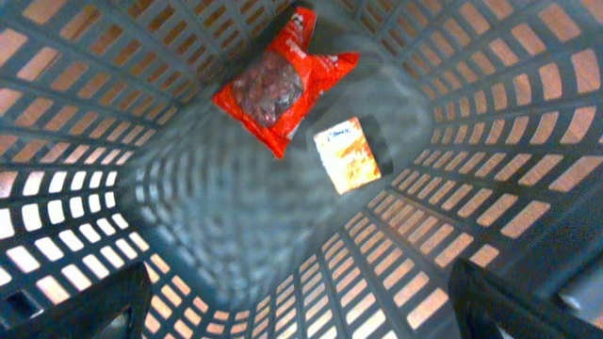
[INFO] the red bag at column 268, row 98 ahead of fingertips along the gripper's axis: 9.8 in
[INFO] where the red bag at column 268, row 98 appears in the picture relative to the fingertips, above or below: Above
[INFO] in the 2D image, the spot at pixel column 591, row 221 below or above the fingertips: Above
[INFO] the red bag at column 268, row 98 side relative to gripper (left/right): Left
